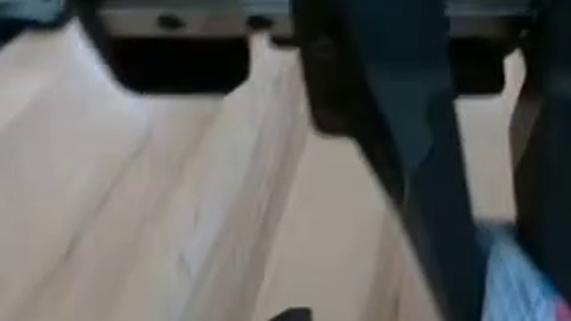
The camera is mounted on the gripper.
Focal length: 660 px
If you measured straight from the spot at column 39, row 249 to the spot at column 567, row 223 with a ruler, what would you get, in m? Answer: 0.194
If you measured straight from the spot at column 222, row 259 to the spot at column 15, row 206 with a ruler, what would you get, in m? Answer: 0.089
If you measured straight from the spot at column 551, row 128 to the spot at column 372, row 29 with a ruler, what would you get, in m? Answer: 0.037
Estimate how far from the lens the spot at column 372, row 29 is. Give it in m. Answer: 0.122
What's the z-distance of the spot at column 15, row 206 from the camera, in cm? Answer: 27.0
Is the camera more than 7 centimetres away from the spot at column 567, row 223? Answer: Yes
